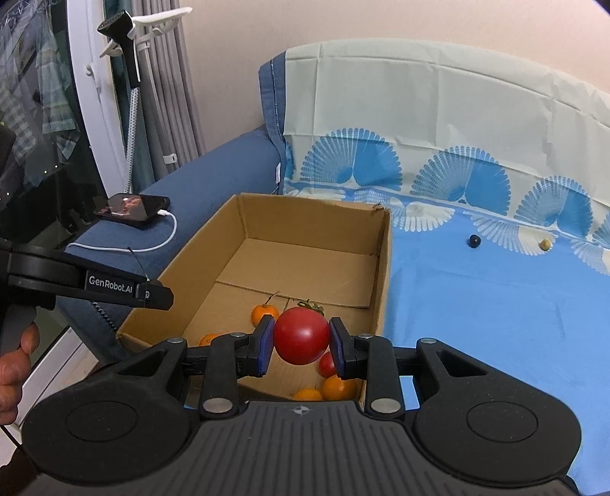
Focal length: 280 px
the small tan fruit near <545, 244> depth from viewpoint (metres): 0.494
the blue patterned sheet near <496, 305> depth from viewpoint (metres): 0.419
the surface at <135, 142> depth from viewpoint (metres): 0.742
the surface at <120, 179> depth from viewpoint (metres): 1.002
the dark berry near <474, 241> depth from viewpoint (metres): 0.537
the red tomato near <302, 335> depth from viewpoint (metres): 0.127
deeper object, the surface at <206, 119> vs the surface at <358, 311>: surface at <206, 119>
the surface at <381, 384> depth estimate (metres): 0.066
